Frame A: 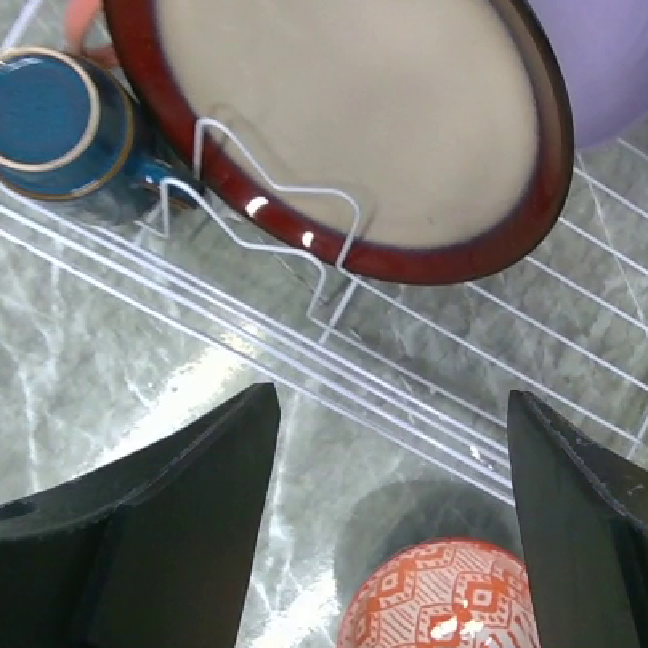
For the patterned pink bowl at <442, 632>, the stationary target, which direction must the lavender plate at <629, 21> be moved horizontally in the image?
Left
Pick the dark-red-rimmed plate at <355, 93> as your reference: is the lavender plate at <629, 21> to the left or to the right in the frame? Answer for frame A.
Right
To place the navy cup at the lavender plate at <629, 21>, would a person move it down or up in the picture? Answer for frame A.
Up
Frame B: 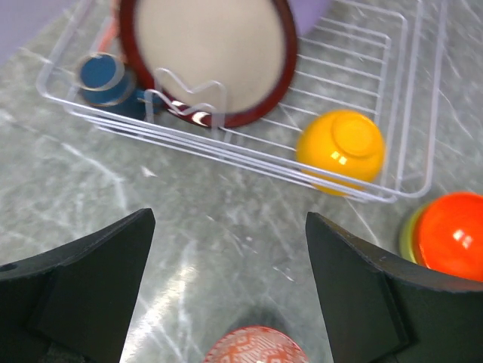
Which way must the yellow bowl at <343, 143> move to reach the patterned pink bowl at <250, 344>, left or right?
Left
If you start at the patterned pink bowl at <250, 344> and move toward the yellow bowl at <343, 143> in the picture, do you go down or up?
Up
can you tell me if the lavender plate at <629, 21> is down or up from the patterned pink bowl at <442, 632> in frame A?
Up
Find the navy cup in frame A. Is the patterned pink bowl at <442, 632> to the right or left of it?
Right
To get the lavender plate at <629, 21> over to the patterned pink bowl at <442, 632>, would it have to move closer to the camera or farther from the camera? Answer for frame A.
Farther
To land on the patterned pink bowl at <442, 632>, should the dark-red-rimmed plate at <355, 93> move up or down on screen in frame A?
Down
